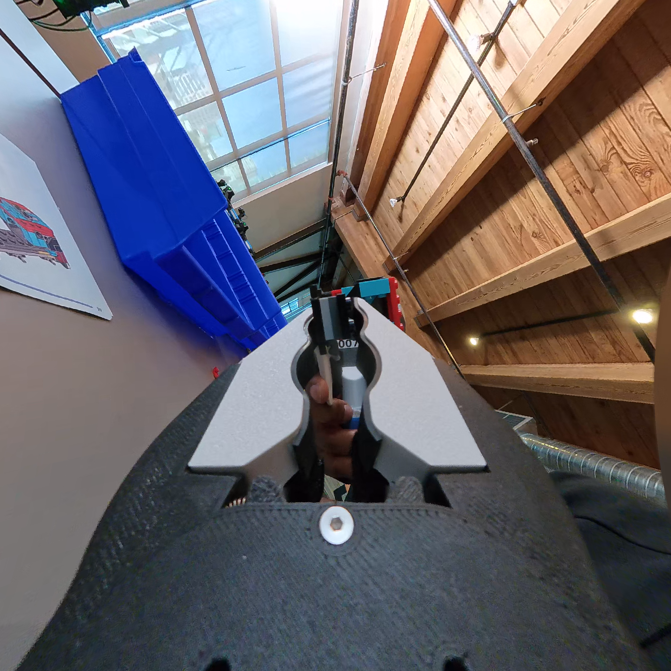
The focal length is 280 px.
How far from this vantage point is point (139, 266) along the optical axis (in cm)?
24.5

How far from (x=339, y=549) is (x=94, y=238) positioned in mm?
279

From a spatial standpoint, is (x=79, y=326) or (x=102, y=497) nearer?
(x=102, y=497)

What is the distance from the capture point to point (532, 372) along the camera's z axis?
11.204 ft

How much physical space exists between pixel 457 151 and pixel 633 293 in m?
2.135

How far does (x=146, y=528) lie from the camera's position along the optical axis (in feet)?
0.175

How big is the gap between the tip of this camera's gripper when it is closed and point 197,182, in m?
0.198

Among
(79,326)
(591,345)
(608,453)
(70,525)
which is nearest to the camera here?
(70,525)

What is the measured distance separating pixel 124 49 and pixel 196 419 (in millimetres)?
3373

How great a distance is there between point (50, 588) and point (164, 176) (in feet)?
0.961

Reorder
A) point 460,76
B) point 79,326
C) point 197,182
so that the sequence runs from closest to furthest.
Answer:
point 79,326 < point 197,182 < point 460,76

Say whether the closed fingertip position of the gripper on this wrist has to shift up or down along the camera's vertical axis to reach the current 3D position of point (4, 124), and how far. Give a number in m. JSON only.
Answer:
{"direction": "up", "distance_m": 0.124}

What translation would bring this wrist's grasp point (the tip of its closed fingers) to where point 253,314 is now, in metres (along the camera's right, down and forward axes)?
(-0.125, -0.017, 0.277)

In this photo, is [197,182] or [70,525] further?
[197,182]

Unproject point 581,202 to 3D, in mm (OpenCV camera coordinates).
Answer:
(1967, -1063, 2256)

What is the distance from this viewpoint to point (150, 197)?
254 millimetres

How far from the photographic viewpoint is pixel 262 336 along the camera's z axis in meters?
0.541

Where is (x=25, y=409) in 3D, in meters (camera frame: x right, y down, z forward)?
(-0.113, 0.027, 0.102)

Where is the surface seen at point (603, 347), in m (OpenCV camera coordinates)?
(2.577, 0.116, 2.705)

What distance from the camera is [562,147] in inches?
85.76

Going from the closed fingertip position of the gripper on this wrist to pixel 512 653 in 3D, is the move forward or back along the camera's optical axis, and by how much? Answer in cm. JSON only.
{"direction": "back", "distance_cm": 11.5}

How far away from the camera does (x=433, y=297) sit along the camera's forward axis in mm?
4893

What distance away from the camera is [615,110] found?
1827 mm

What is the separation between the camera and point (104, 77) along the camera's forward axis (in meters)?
0.317

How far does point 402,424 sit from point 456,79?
12.297ft
